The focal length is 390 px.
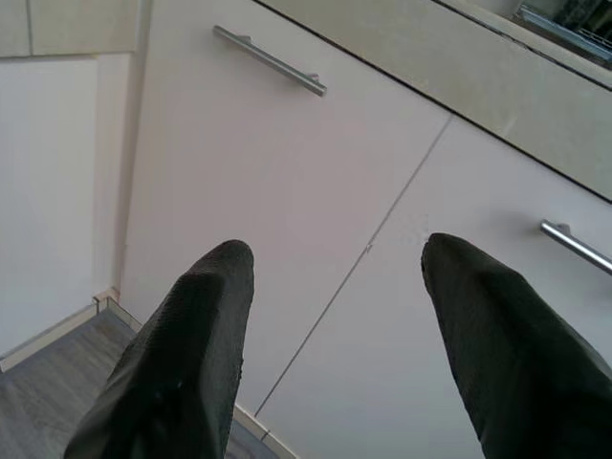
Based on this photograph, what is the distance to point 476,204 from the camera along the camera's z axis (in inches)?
16.15

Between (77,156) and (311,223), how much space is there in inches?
14.73

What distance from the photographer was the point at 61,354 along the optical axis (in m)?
0.799

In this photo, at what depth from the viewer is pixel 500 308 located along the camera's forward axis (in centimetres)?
6.7

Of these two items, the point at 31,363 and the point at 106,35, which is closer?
the point at 106,35

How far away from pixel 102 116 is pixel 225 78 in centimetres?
22.2

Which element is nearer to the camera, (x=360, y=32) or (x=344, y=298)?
(x=360, y=32)

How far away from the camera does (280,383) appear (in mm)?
719

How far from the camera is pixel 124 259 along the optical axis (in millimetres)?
807

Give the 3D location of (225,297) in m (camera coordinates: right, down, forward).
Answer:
(-0.015, 0.013, 0.071)

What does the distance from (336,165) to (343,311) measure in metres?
0.219

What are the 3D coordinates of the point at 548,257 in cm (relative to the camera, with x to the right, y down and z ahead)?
(25.0, 3.2, 39.5)

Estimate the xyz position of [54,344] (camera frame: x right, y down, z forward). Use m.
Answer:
(-0.522, 0.248, 0.807)

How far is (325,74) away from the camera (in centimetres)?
42.9

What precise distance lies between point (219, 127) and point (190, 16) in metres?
0.138

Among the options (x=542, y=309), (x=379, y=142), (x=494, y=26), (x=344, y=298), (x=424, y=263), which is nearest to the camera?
(x=542, y=309)

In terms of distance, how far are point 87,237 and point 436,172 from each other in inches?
24.75

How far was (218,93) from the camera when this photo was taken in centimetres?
50.7

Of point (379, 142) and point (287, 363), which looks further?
point (287, 363)

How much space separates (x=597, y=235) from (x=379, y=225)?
0.218 meters

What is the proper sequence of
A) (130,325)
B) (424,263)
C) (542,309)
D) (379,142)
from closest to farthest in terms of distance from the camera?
(542,309) → (424,263) → (379,142) → (130,325)

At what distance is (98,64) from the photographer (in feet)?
1.717

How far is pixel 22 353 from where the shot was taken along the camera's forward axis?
2.485ft
